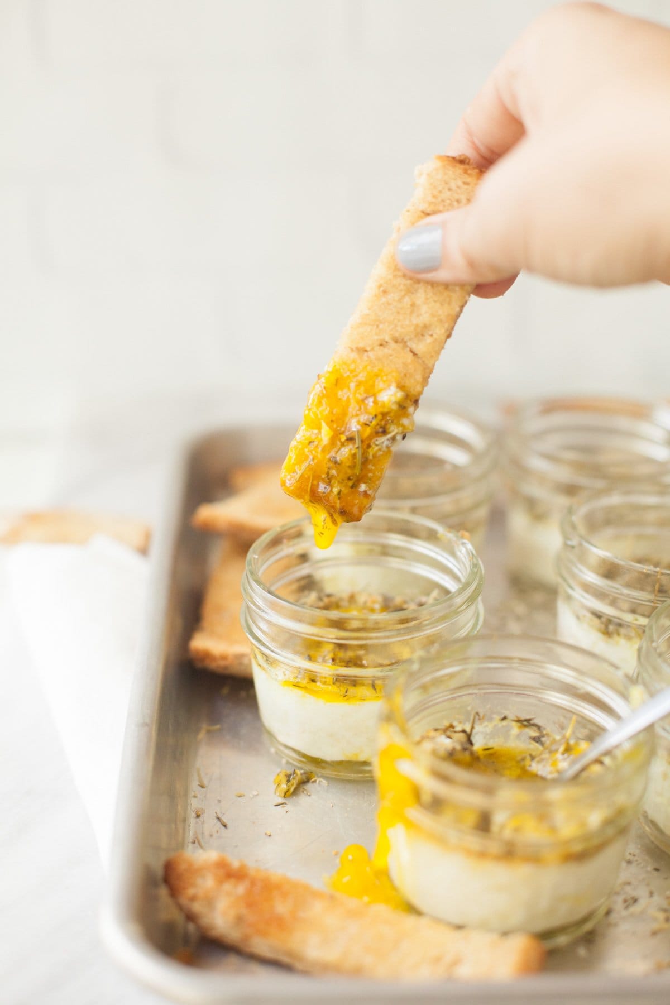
100 millimeters wide hole, the small glass mason jar at (506, 807) pass or not
Yes or no? yes
Can you estimate how long the bread crust at (334, 927) is? approximately 94 millimeters
Quick check: how far is the toast stick at (378, 370) from the small glass mason jar at (506, 807)? approximately 127 millimeters
When you look at this picture and think about how far things are from the camera, which would you say is nearer, the small glass mason jar at (506, 807) or the toast stick at (378, 370)? the small glass mason jar
From end to end, how long is the toast stick at (378, 370)? approximately 112 millimeters
